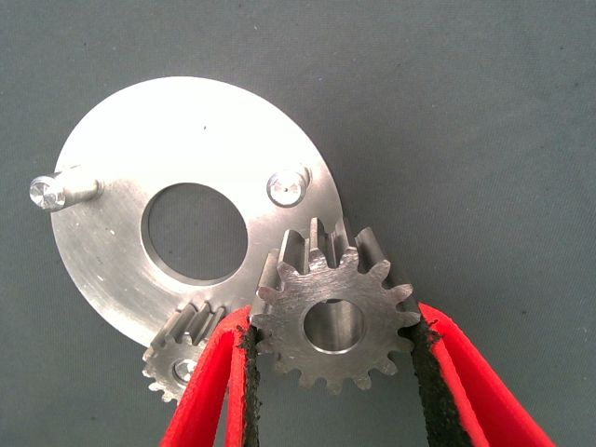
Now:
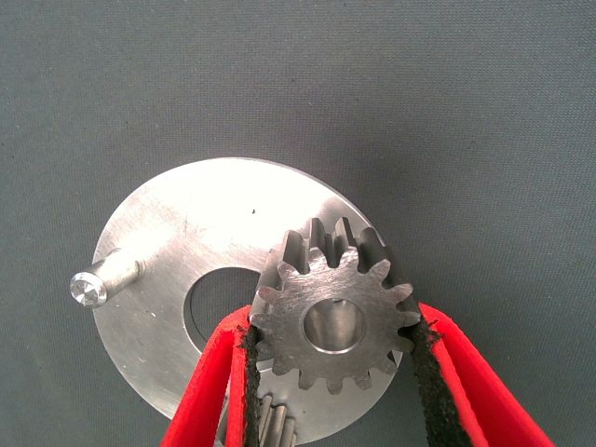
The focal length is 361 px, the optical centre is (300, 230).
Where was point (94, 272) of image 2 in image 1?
[54, 177]
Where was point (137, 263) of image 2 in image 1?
[96, 181]
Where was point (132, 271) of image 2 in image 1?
[92, 188]
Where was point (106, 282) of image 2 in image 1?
[65, 189]
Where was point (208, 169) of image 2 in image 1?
[164, 87]
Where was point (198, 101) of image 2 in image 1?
[156, 25]
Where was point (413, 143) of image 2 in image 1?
[352, 70]
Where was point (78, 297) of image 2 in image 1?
[36, 199]
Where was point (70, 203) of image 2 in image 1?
[29, 124]
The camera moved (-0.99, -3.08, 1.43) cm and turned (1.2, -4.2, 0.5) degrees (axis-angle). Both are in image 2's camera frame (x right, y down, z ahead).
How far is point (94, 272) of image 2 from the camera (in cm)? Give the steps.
Match in image 1: (54, 177)
Lens distortion: small
Without the rotation = (54, 177) rotated by (-1.2, 4.2, -0.5) degrees = (91, 189)
Disparity in y = 189 − 272 = -83 px
Pixels from centre = 189 − 230 = -41 px
Depth = (focal length × move down − pixels from centre × move ahead) ÷ disparity = (361 × (-3.08) − (-41) × 1.43) ÷ (-83) = (-1111.88 − (-58.63)) ÷ (-83) = -1053.25 ÷ (-83) = 12.7 cm
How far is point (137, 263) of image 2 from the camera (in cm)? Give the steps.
Match in image 1: (96, 181)
Lens distortion: small
Without the rotation = (96, 181) rotated by (-1.2, 4.2, -0.5) degrees = (130, 192)
Disparity in y = 192 − 263 = -71 px
Pixels from centre = 192 − 230 = -38 px
Depth = (focal length × move down − pixels from centre × move ahead) ÷ disparity = (361 × (-3.08) − (-38) × 1.43) ÷ (-71) = (-1111.88 − (-54.34)) ÷ (-71) = -1057.54 ÷ (-71) = 14.9 cm
